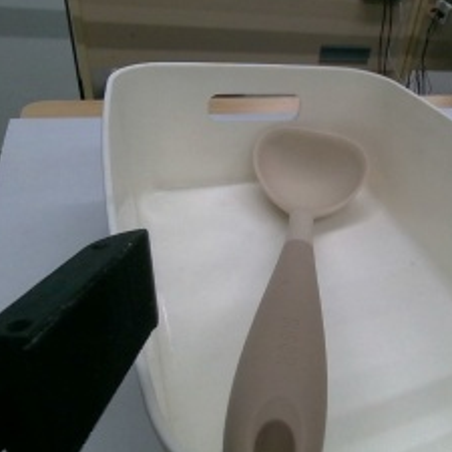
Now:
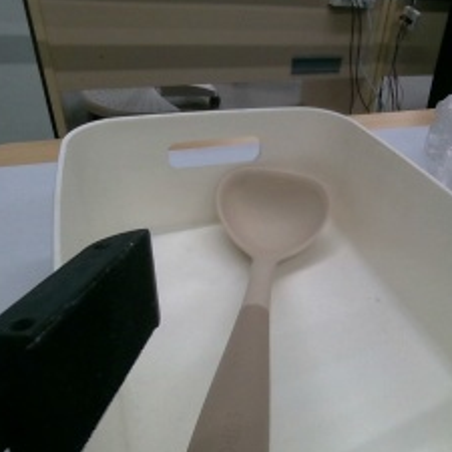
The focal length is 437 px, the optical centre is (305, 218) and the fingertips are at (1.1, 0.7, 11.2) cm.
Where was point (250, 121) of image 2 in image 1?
[291, 77]
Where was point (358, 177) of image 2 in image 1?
[398, 140]
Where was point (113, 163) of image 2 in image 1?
[155, 109]
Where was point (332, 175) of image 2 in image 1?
[370, 139]
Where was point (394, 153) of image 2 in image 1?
[439, 114]
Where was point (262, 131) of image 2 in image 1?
[302, 89]
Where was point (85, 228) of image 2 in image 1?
[126, 168]
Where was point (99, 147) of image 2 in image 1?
[143, 90]
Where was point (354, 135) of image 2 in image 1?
[396, 97]
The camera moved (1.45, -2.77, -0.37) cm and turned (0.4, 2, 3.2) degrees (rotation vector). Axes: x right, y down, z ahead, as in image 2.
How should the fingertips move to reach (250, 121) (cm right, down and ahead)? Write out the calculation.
In image 1: (291, 77)
Lens distortion: small
With the camera's turn undone = (291, 77) rotated by (-0.4, -2, -3.2) degrees = (268, 82)
Shift in y = 82 - 121 = -39 px
Pixels from centre = 82 - 218 = -136 px
Depth = (focal length × move down - pixels from centre × move ahead) / shift = (437 × (-2.77) - (-136) × (-0.37)) / (-39) = (-1210.49 - 50.32) / (-39) = -1260.81 / (-39) = 32.3 cm
Right of the camera = (x - centre x) × depth / focal length = (250 - 305) × 32.3 / 437 = -4.1 cm
Down from the camera = (y - centre y) × depth / focal length = (121 - 218) × 32.3 / 437 = -7.2 cm
Offset = (right, down, depth) - fingertips = (-4.1, -7.2, 32.3) - (1.1, 0.7, 11.2) = (-5.2, -7.9, 21.1) cm
If I closed now, would that point be between the fingertips? no
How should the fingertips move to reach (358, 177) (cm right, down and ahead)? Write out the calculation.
In image 1: (398, 140)
Lens distortion: small
With the camera's turn undone = (398, 140) rotated by (-0.4, -2, -3.2) degrees = (378, 139)
Shift in y = 139 - 177 = -38 px
Pixels from centre = 139 - 218 = -79 px
Depth = (focal length × move down - pixels from centre × move ahead) / shift = (437 × (-2.77) - (-79) × (-0.37)) / (-38) = (-1210.49 - 29.23) / (-38) = -1239.72 / (-38) = 32.6 cm
Right of the camera = (x - centre x) × depth / focal length = (358 - 305) × 32.6 / 437 = 4.0 cm
Down from the camera = (y - centre y) × depth / focal length = (177 - 218) × 32.6 / 437 = -3.1 cm
Offset = (right, down, depth) - fingertips = (4.0, -3.1, 32.6) - (1.1, 0.7, 11.2) = (2.9, -3.8, 21.4) cm
If I closed now, would that point be between the fingertips? no
